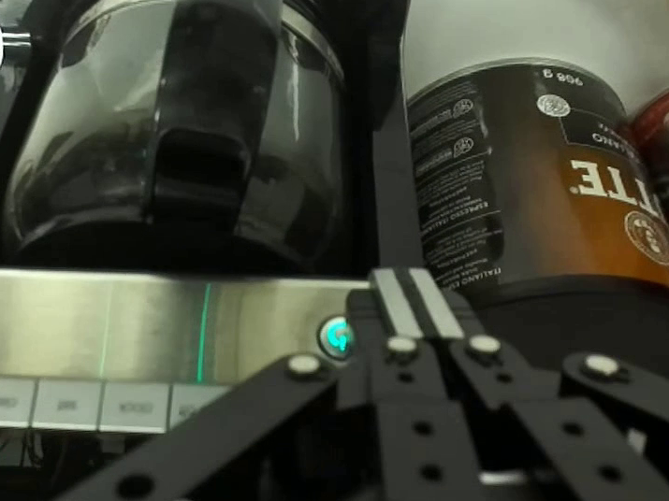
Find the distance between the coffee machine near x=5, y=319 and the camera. around 0.180 meters
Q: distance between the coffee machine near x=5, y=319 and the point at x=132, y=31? around 0.147 meters
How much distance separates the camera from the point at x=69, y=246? around 0.234 meters
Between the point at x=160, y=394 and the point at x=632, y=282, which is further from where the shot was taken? the point at x=632, y=282
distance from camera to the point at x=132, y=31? around 0.277 meters
